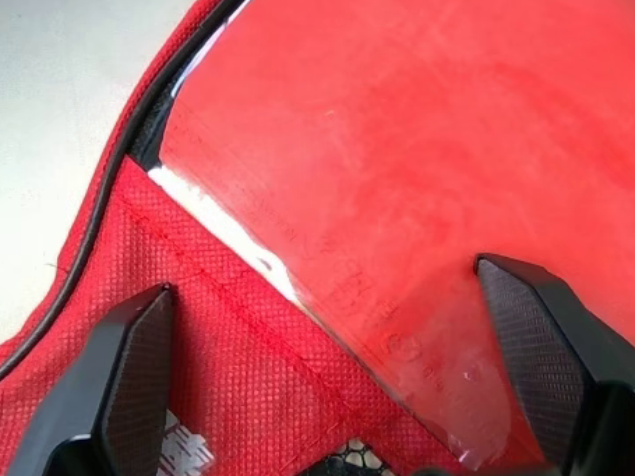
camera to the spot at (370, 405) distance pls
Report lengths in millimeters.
Looks like 115 mm.
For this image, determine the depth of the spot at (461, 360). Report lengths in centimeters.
That's 12.1 cm.
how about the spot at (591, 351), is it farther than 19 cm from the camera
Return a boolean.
false
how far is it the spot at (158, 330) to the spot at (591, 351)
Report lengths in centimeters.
approx 7.9 cm
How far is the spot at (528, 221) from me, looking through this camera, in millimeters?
I'd estimate 127 mm.
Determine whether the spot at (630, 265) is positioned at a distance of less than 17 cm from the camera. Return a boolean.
true
